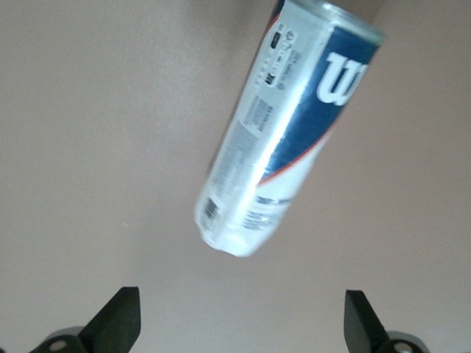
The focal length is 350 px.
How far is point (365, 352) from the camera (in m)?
0.12
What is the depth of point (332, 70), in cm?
21.2
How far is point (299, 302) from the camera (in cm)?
45.9
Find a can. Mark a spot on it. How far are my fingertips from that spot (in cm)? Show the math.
Where the fingertips would meet: pixel (243, 309), depth ~ 16.4 cm
Can: pixel (317, 49), depth ~ 20.4 cm
Ahead = object depth - fingertip depth = 20.4 - 16.4 = 4.0 cm
Right of the fingertips ~ 4.1 cm
Down from the fingertips ~ -13.8 cm
Total distance = sqrt(ahead**2 + right**2 + down**2) = sqrt(4.0**2 + 4.1**2 + (-13.8)**2) = 14.9 cm
